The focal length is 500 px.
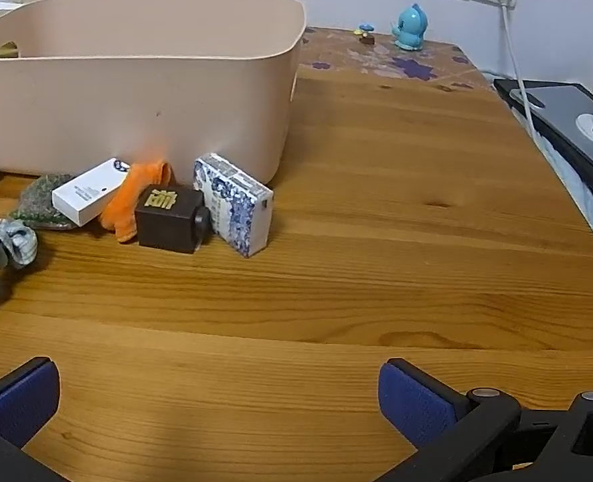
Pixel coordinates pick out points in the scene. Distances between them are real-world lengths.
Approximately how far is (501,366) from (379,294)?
90 mm

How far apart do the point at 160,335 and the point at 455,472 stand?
23.0 cm

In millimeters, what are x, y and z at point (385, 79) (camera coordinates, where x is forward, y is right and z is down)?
(586, 113, -196)

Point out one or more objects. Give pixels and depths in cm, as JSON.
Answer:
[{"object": "white box", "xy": [89, 193], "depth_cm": 31.1}, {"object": "wooden table", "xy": [363, 285], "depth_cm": 31.9}, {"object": "beige bin", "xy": [129, 86], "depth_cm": 30.4}, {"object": "orange plush", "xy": [132, 198], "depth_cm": 32.0}, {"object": "green pouch", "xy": [42, 198], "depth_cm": 31.5}, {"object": "dark brown box", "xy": [173, 218], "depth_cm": 31.0}]

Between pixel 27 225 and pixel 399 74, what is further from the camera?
pixel 399 74

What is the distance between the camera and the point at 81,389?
23.9 cm

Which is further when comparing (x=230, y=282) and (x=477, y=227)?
(x=477, y=227)

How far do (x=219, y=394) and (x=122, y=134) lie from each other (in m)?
0.20

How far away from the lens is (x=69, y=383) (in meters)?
0.24

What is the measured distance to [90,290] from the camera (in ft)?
0.96

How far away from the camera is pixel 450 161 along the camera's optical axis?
45.3 cm

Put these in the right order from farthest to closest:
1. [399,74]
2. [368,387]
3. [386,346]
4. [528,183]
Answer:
1. [399,74]
2. [528,183]
3. [386,346]
4. [368,387]

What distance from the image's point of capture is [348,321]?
0.29 meters

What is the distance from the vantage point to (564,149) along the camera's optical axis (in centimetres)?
61.5

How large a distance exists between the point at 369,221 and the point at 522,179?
0.18 meters

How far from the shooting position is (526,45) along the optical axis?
2.470ft

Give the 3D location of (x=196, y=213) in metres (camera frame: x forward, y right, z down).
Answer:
(0.320, -0.065, -0.018)

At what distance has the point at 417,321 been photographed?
300mm
